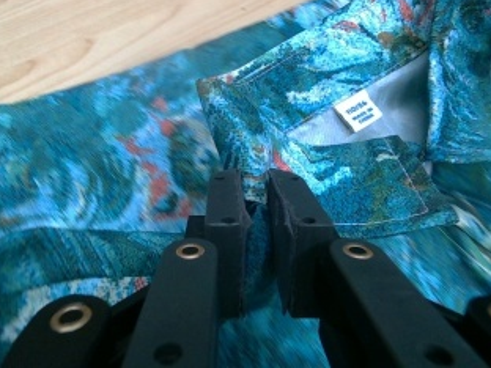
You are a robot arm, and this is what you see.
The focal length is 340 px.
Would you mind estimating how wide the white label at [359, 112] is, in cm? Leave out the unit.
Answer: 1.4
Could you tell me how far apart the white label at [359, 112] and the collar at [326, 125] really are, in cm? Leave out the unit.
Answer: 1.3
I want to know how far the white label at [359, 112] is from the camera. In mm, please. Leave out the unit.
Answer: 132
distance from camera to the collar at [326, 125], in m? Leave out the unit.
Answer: 0.133
